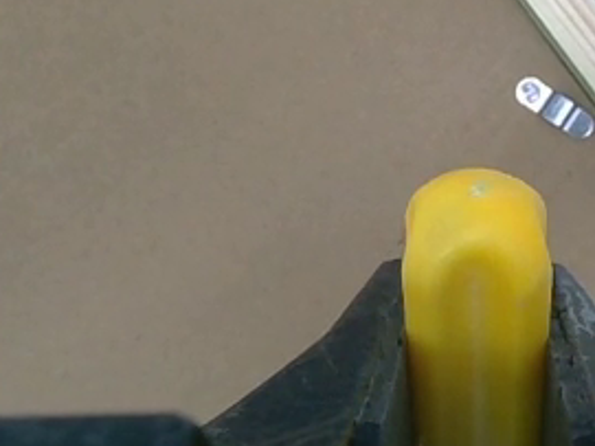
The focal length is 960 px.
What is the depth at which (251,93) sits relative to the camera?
0.861 ft

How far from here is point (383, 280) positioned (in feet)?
0.439

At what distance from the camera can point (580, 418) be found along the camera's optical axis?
3.28 inches

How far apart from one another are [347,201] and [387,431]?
0.580 feet

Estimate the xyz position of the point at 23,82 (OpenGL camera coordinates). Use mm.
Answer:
(-72, 38, -272)

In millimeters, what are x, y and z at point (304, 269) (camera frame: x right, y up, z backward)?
(3, -12, -263)

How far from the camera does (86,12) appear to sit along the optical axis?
0.268 m

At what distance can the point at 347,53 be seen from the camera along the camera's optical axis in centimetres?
25.9

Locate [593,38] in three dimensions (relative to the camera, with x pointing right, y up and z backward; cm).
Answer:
(8.1, 5.0, -24.9)

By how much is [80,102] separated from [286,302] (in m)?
0.077

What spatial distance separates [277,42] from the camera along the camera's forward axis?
10.27 inches

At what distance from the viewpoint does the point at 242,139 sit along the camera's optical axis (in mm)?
263

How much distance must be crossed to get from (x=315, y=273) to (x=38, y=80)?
9.0cm

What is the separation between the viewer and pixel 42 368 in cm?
27.6

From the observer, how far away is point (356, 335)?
0.365ft
